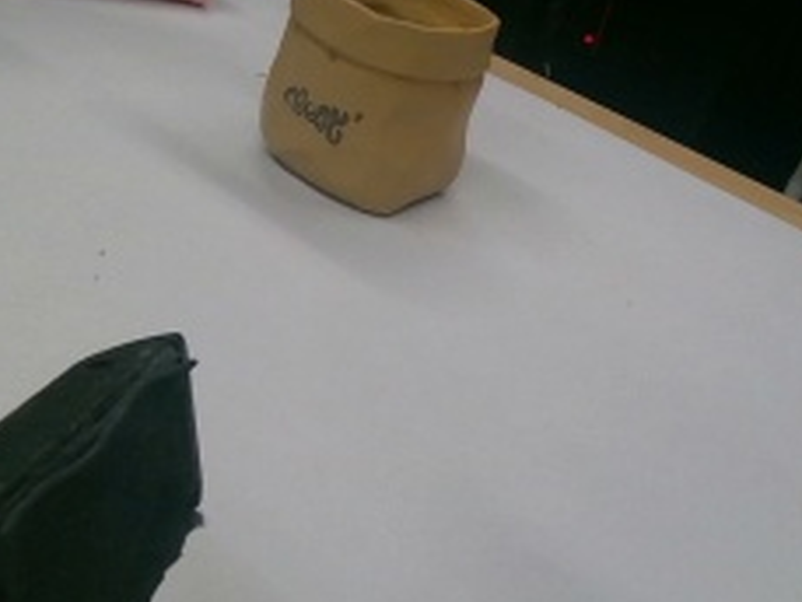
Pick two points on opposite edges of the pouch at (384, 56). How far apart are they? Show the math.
True size: about 7.9 cm
Opposite edges: (281, 45), (490, 69)
Size in the image = sqrt((490 - 281)^2 + (69 - 45)^2) = 210 px
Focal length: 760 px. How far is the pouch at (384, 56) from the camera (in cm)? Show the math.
Depth = focal length * true size / size in the image = 760 * 7.9 / 210 = 28.6 cm
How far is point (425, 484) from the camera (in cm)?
19.7
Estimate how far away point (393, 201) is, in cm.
29.8
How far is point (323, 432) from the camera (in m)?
0.202
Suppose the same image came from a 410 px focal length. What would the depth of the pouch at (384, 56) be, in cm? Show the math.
Depth = focal length * true size / size in the image = 410 * 7.9 / 210 = 15.4 cm
